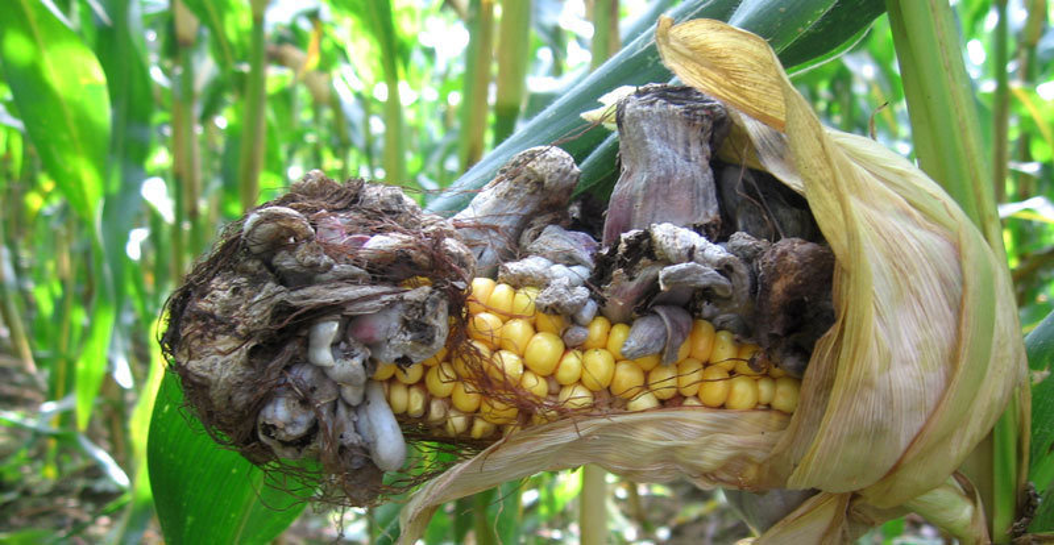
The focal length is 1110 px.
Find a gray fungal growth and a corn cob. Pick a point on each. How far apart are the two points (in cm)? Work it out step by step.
Gray fungal growth: pixel (415, 281), depth: about 26.2 cm
Corn cob: pixel (571, 377), depth: about 26.5 cm
Difference across the image: about 4.3 cm
Depth difference = 26.5 - 26.2 = 0.3 cm
Straight-line distance = sqrt(difference across the image^2 + depth difference^2) = sqrt(4.3^2 + 0.3^2) = 4.3 cm
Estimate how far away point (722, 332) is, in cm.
27.0
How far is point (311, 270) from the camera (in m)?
0.25
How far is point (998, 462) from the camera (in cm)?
29.6
